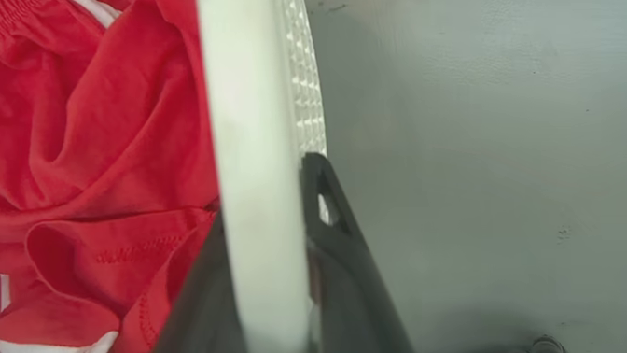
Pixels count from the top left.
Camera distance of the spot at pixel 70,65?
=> 183 millimetres from the camera.
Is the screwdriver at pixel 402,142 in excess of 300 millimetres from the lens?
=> I don't see a screwdriver.
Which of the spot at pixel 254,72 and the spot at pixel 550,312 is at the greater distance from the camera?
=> It's the spot at pixel 550,312.
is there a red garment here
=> Yes
